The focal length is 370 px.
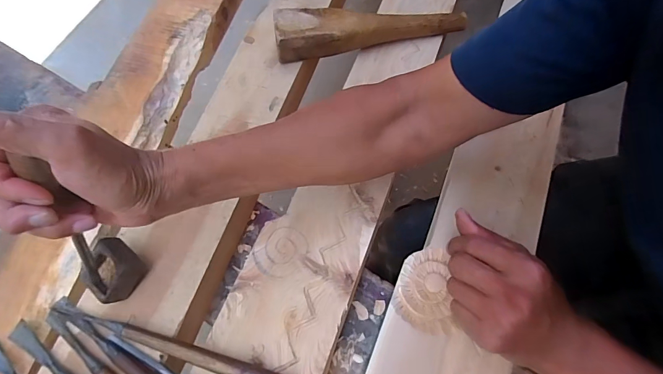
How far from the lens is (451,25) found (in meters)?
0.537

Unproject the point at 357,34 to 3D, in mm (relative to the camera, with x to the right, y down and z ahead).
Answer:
(36, -210, 505)

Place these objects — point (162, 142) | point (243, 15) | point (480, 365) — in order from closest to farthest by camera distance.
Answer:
point (480, 365)
point (162, 142)
point (243, 15)

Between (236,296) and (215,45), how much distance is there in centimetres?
41.6

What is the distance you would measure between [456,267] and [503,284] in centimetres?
3.9

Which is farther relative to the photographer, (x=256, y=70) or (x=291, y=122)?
(x=256, y=70)

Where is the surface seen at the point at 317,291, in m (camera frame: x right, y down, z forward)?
(-0.014, 0.106, 0.385)

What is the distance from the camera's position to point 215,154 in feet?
0.947

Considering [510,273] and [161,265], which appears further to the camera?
[161,265]

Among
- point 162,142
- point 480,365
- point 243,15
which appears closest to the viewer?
point 480,365

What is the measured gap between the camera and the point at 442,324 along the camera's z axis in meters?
0.363

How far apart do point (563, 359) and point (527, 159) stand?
21.9 cm

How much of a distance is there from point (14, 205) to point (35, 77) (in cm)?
50.3

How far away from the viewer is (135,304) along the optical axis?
387 mm

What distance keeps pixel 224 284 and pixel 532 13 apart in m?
0.403

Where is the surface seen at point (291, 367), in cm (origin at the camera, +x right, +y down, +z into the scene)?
(-3.7, 16.8, 35.4)

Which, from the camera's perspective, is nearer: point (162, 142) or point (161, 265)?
point (161, 265)

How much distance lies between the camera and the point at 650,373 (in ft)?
1.012

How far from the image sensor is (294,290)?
38.7 cm

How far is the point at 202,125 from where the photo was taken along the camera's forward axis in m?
0.483

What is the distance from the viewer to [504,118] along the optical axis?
31.9 cm

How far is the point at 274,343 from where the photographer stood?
1.198 ft

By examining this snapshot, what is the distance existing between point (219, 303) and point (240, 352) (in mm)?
84
